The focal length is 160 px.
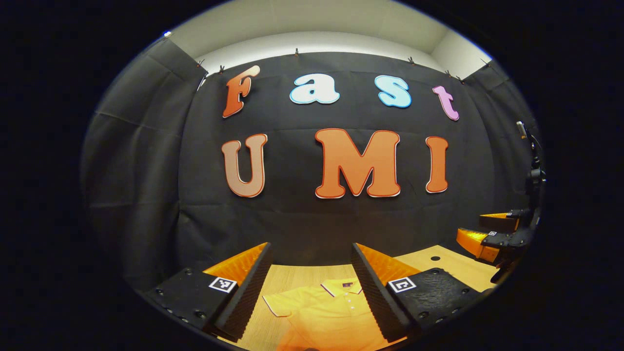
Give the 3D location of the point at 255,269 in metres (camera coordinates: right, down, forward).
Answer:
(-0.043, 0.078, 0.094)

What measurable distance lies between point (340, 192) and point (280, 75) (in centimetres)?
74.6

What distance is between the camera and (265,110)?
65.1cm

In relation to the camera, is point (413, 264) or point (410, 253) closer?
point (413, 264)

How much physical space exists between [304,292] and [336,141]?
68.9 cm

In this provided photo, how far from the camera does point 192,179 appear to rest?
653 millimetres

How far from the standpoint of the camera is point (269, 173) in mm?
651

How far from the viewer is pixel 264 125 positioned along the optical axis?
0.65 metres

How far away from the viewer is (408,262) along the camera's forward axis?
1.796ft

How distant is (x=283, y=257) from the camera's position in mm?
661

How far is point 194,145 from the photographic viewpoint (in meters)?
0.66

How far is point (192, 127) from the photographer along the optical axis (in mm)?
661

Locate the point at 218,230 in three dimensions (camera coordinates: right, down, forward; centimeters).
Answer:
(-48.1, 30.1, 66.2)

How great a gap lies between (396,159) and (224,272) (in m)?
0.70

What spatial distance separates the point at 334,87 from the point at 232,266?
0.81 m

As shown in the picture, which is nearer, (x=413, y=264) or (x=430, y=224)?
(x=413, y=264)

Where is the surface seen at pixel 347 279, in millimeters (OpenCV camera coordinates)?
(146, 464, 499)

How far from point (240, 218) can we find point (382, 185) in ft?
2.20

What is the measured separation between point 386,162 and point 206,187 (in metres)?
0.86

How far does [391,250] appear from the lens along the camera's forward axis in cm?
62.6
